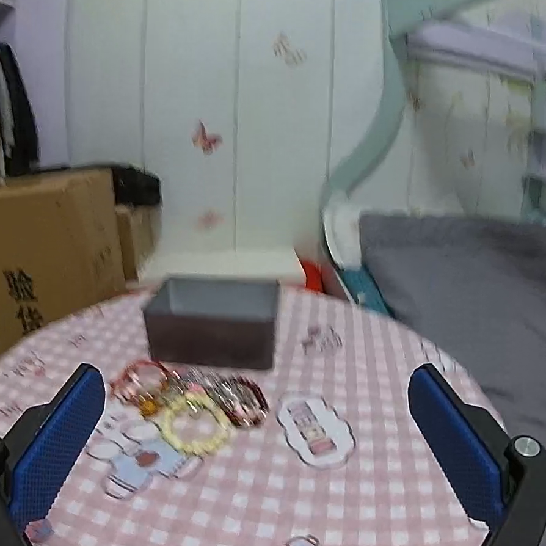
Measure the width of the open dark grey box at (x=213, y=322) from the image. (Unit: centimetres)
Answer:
My estimate is 14.2 cm.
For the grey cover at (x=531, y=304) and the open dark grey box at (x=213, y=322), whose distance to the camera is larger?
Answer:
I'd go with the grey cover.
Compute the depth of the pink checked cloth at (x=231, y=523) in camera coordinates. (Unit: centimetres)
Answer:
Maybe 22.5 cm.
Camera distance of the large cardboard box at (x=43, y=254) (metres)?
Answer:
0.914 m or so.
